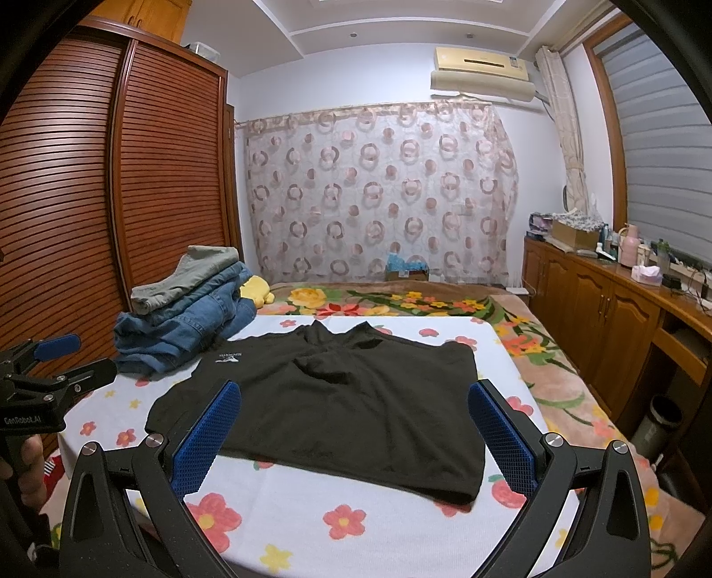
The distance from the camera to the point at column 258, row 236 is 2.37 m.
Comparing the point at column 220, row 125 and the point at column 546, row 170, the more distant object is the point at column 546, row 170.
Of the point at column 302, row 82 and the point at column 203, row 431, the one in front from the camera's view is the point at column 203, row 431.
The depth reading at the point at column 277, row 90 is 1.86 m.
